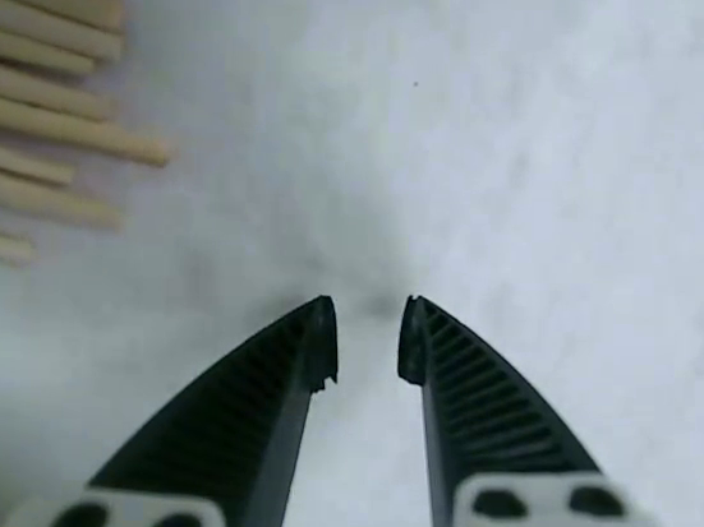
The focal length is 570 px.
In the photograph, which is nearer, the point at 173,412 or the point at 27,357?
the point at 173,412

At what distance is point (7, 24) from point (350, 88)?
7.0 cm

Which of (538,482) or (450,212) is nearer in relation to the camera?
(538,482)

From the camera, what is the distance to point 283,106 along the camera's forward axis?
0.133 meters

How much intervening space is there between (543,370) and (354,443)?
0.187 feet

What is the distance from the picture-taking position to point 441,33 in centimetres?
13.4

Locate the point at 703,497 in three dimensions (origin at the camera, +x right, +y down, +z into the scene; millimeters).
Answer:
(113, 76, 182)

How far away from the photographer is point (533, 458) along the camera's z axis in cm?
8.8

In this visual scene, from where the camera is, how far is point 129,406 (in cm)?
14.9

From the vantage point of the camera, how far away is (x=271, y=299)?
14.8 cm

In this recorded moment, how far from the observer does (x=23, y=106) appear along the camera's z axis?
0.121 m

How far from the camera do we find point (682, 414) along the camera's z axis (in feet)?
0.564

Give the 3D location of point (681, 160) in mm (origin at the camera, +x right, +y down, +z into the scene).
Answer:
(88, -28, 151)

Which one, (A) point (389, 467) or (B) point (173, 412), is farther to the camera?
(A) point (389, 467)

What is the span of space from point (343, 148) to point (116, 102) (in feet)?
0.166

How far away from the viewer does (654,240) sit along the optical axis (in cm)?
15.6

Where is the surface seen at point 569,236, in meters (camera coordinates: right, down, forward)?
(0.058, -0.007, 0.152)

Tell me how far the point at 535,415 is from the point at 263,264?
0.255 feet

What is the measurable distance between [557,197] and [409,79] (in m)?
0.050

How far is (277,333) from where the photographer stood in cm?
11.7

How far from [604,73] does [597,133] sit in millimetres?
15
